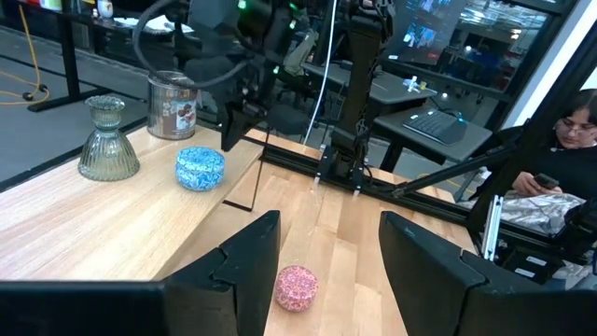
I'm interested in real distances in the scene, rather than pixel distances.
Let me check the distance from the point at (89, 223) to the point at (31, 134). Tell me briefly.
Estimated: 2398 millimeters.
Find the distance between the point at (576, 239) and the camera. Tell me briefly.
Close to 726 millimeters.
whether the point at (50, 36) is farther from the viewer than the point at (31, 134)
yes
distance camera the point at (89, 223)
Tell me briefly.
Around 309 millimeters.
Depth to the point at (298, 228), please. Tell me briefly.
612 millimeters or so.
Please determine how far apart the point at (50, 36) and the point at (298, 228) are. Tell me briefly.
Looks like 4505 millimeters.
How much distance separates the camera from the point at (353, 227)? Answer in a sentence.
I'd say 658 millimeters.
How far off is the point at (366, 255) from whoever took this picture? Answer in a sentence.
That's 591 millimeters.
